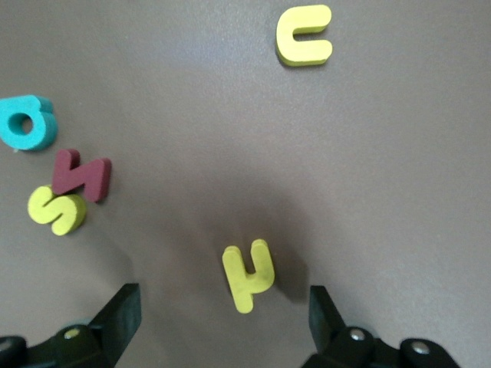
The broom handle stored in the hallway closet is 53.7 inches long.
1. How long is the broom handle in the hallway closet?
53.7 inches
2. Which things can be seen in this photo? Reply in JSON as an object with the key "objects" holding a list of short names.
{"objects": ["yellow U-shaped letter", "blue letter", "dark red letter", "yellow S-shaped letter", "yellow Y-shaped letter", "black gripper fingers", "grey surface"]}
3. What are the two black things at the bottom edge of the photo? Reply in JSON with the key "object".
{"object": "gripper fingers"}
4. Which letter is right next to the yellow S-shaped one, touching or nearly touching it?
The dark red letter is right next to the yellow S-shaped one.
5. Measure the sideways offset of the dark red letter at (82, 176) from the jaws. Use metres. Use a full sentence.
I need to move sideways to line up with the dark red letter at (82, 176), and the move is 0.068 meters left.
